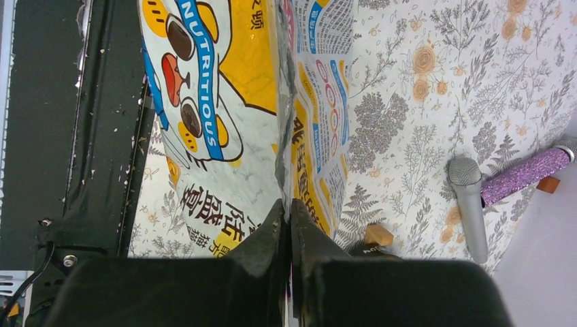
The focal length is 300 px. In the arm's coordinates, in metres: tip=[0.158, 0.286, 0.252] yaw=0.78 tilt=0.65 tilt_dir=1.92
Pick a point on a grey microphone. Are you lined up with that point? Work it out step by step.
Grey microphone: pixel (463, 167)
Where the gripper would land if lowered vertically: (233, 127)
Offset right in the image ≈ 0.353 m
Offset up in the image ≈ -0.077 m
Image right, in the arm's axes = (cos(yaw), sin(yaw)) = (cos(0.78), sin(0.78)) = (0.711, 0.703)
Image up, in the arm's axes = (-sin(yaw), cos(yaw)) = (-0.703, 0.711)
Move = offset right × image right + offset up × image up = 0.353 × (0.711, 0.703) + (-0.077) × (-0.703, 0.711) = (0.305, 0.193) m
Goal = tip + move = (0.158, 0.286) + (0.305, 0.193) = (0.463, 0.479) m
Length of the move = √(0.305² + 0.193²) = 0.361 m
Lined up (within 0.02 m)? 0.361 ≥ 0.02, so no
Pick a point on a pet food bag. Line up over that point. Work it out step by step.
Pet food bag: pixel (233, 45)
Where the gripper would land if lowered vertically: (233, 127)
Offset right in the image ≈ -0.021 m
Offset up in the image ≈ 0.076 m
Image right, in the arm's axes = (cos(yaw), sin(yaw)) = (cos(0.78), sin(0.78)) = (0.711, 0.703)
Image up, in the arm's axes = (-sin(yaw), cos(yaw)) = (-0.703, 0.711)
Move = offset right × image right + offset up × image up = -0.021 × (0.711, 0.703) + 0.076 × (-0.703, 0.711) = (-0.068, 0.039) m
Goal = tip + move = (0.158, 0.286) + (-0.068, 0.039) = (0.090, 0.325) m
Length of the move = √((-0.068)² + 0.039²) = 0.078 m
Lined up before moving (within 0.02 m)? 0.078 ≥ 0.02, so no
